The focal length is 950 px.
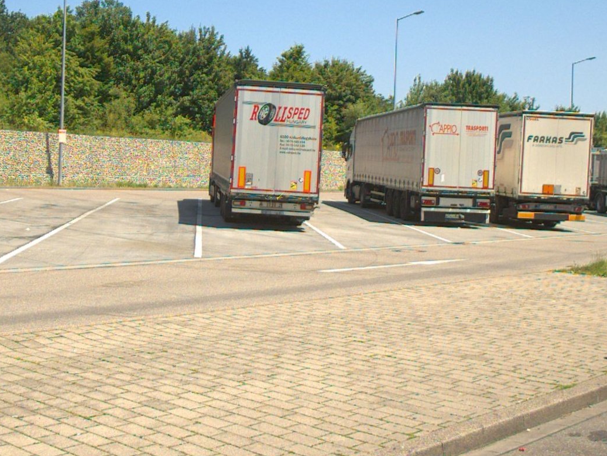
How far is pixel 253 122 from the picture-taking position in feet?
86.9

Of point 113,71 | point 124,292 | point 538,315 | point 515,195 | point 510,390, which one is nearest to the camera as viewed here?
point 510,390

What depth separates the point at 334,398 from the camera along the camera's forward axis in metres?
6.41

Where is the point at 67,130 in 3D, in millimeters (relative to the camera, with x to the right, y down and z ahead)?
(-12784, -5012, 50131)

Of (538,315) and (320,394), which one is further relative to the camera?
(538,315)

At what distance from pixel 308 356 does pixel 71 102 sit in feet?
152

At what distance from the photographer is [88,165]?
49.1 m

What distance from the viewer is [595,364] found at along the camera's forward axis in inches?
321

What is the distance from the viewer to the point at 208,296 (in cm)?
1212

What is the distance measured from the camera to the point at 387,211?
131 feet

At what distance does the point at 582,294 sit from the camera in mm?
12752

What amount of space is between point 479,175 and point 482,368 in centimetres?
2565

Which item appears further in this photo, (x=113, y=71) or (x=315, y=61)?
(x=315, y=61)

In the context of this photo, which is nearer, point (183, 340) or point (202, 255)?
point (183, 340)

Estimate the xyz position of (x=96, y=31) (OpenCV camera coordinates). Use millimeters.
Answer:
(-12104, -10971, 54259)

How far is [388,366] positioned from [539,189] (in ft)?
90.4

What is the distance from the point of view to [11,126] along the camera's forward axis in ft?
158

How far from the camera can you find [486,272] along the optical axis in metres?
16.6

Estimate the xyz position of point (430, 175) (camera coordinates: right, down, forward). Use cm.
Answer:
(429, -170, 3256)

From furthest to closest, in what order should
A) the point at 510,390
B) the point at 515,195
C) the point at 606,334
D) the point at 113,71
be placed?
the point at 113,71
the point at 515,195
the point at 606,334
the point at 510,390

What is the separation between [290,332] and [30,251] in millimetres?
10634

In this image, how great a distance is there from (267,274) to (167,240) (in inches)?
283

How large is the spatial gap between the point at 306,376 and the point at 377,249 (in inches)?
617
